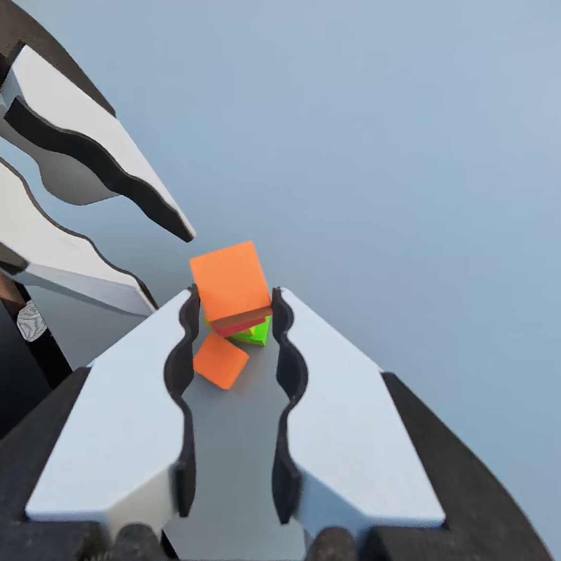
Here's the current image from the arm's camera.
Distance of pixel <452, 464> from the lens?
Maybe 0.07 metres.
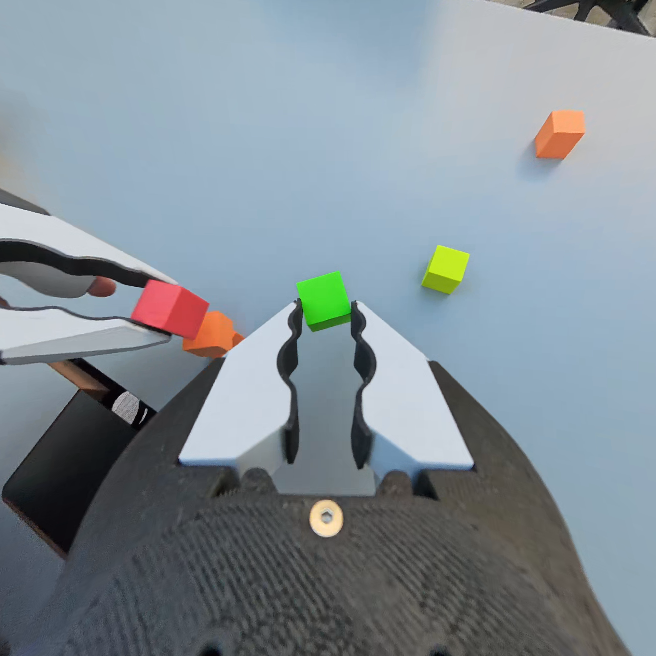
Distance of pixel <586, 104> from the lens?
Maybe 0.28 metres.
